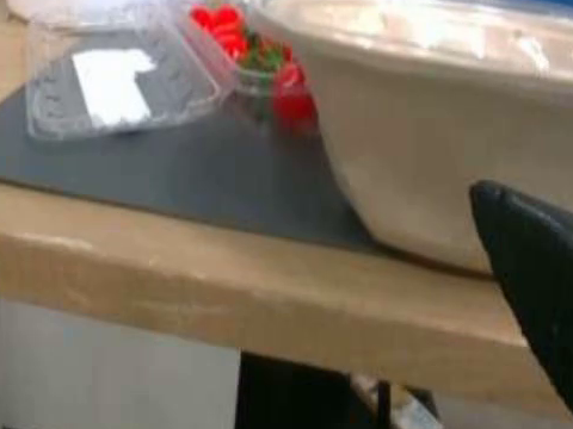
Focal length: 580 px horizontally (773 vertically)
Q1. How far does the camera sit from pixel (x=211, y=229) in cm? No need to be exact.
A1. About 22cm from the camera.

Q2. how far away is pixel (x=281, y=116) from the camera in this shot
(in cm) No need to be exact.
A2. Its depth is about 33cm.

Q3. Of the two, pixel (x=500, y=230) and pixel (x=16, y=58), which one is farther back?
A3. Farther: pixel (x=16, y=58)

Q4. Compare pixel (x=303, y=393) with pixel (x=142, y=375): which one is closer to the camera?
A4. Pretty sure it's pixel (x=142, y=375).

